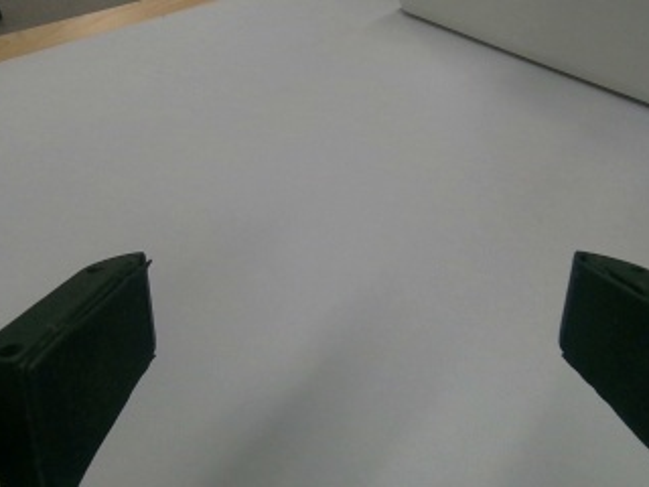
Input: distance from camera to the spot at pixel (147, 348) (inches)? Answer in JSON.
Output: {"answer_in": 3.5}
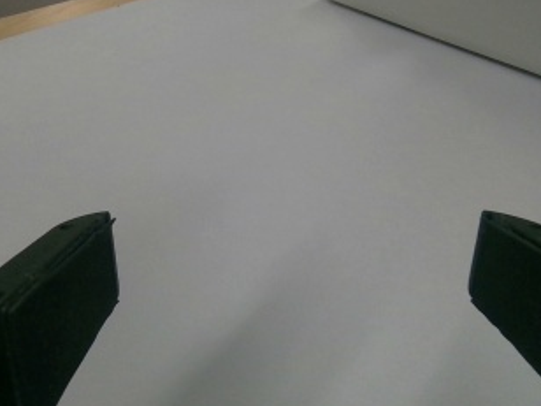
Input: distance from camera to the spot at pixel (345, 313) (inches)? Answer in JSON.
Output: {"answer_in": 6.6}
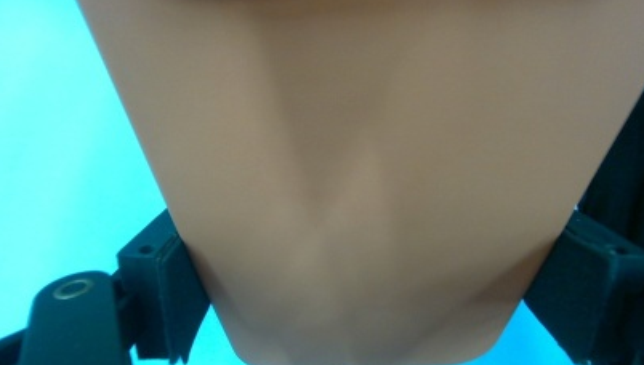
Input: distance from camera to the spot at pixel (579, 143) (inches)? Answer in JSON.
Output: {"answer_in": 2.0}
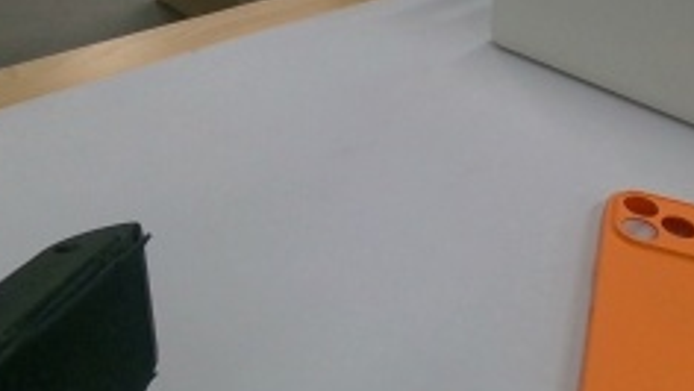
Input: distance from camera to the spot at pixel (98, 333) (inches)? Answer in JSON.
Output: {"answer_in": 3.0}
